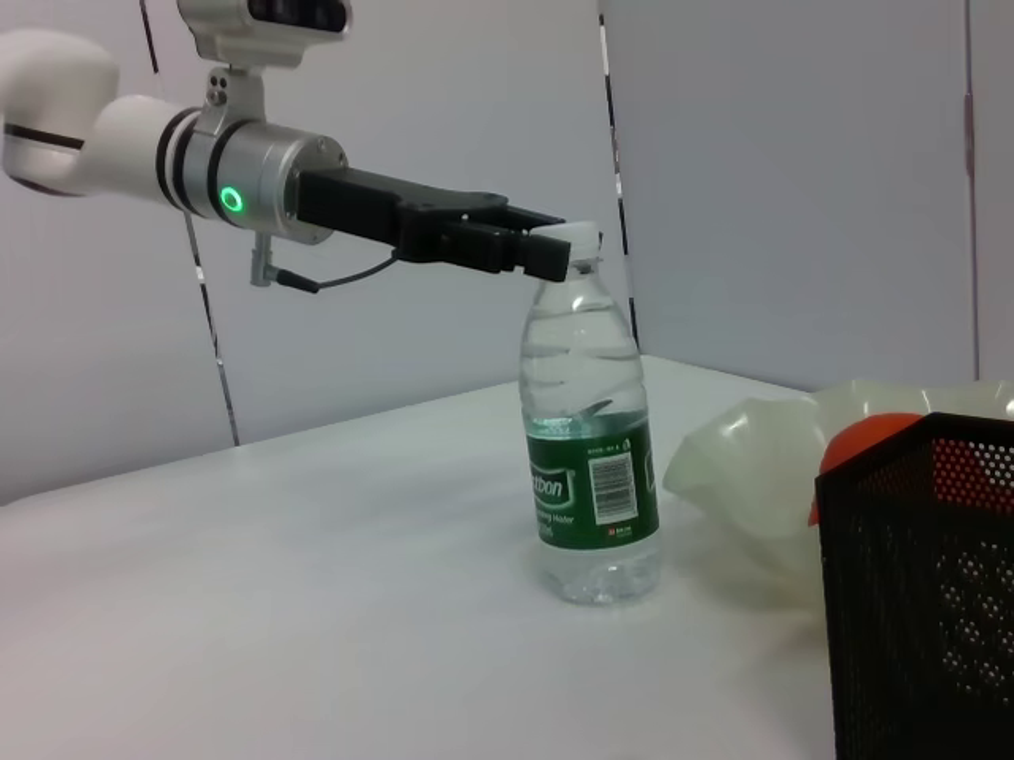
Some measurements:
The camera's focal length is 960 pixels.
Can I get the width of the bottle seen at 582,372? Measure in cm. 5.6 cm wide.
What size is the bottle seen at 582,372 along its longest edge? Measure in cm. Roughly 17.7 cm at its longest.
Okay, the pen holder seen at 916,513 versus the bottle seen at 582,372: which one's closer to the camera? The pen holder is the nearer one.
